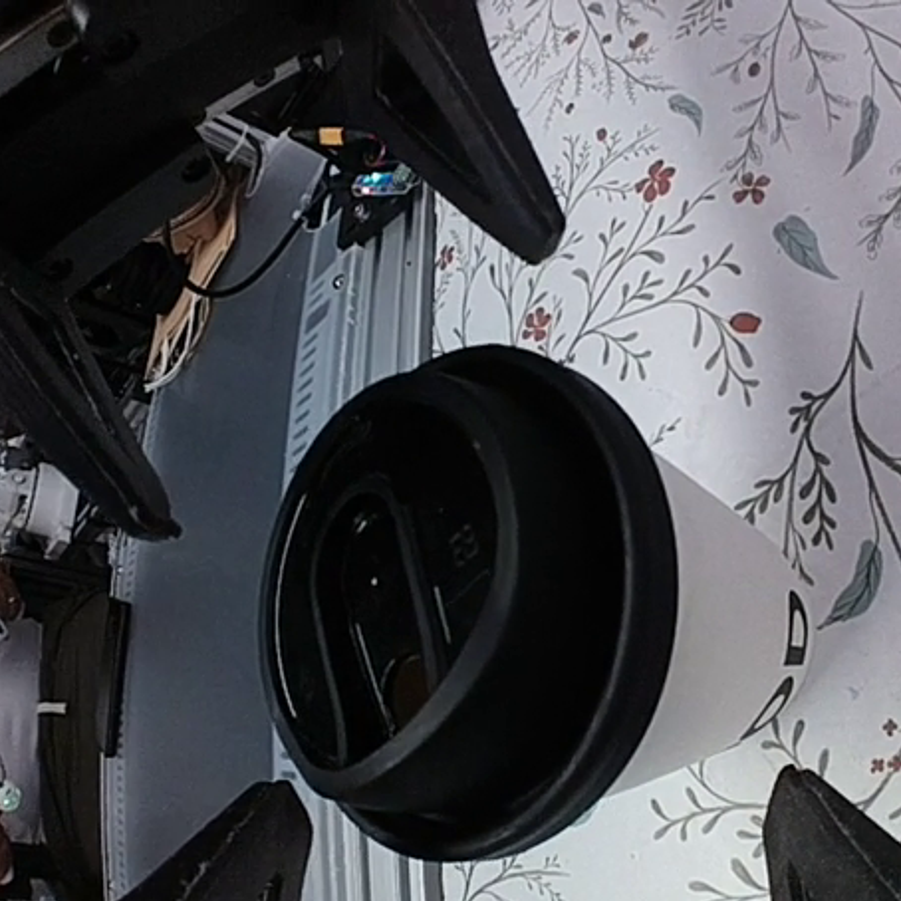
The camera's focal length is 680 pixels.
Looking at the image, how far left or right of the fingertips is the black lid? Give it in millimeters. left: 11 mm
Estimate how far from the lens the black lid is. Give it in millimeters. ~91 mm
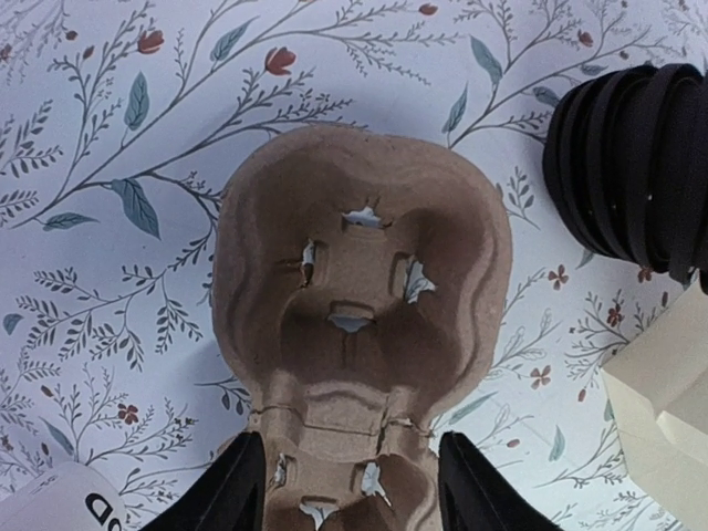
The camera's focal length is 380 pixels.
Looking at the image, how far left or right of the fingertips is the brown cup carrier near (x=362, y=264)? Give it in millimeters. right: 4 mm
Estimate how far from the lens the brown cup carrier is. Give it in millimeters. ~169 mm
